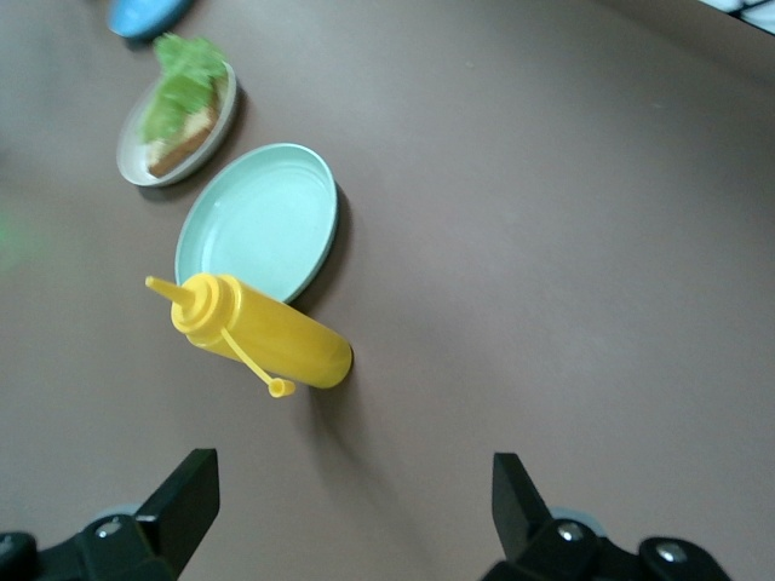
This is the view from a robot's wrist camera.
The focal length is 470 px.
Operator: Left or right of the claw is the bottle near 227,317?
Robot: Left, that's it.
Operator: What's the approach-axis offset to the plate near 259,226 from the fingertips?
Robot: Approx. 33.7 centimetres.
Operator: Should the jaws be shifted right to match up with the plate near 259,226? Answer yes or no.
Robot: no
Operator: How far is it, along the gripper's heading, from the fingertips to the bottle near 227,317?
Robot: 11.4 centimetres ahead.
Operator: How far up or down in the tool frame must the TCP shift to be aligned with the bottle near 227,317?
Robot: You'd move 3.2 centimetres up.
